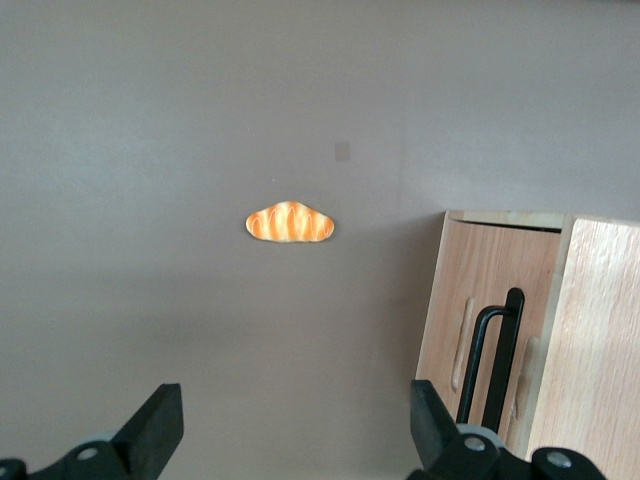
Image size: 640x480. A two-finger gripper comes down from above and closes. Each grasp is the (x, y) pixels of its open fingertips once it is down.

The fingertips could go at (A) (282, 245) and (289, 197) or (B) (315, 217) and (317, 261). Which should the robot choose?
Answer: A

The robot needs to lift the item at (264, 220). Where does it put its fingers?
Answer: [[291, 196], [291, 245]]

